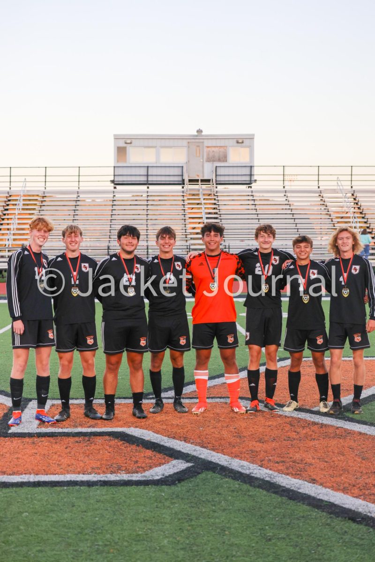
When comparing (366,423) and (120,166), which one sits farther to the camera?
(120,166)

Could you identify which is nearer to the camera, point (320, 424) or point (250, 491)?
point (250, 491)

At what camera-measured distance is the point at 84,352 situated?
16.3 ft

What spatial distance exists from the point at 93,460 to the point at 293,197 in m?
23.9

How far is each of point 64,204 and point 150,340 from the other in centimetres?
2161

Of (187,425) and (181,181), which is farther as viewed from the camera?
(181,181)

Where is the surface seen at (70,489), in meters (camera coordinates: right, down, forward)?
(-0.73, 1.29, 3.32)

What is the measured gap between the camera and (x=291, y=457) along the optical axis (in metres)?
3.87

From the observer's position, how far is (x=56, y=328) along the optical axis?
4.89 meters

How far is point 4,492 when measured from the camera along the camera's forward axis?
3.29 meters

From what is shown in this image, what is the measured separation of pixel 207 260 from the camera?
5.17 m

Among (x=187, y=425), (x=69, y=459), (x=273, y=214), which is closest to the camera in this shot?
(x=69, y=459)

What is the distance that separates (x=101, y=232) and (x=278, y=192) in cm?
917

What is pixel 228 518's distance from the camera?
9.63 ft

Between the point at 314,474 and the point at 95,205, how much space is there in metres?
23.3

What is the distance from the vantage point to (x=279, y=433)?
443 centimetres

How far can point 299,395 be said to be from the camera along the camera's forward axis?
5.74 m

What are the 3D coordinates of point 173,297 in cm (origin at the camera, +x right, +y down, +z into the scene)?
(-13, 16, 512)

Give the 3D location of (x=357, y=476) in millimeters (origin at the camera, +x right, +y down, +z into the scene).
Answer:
(1127, 1292, 3555)

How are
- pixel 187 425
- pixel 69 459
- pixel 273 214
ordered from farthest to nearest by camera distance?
pixel 273 214
pixel 187 425
pixel 69 459

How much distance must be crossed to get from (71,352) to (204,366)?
4.16 ft

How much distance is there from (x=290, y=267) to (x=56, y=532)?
330cm

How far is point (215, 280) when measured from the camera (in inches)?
202
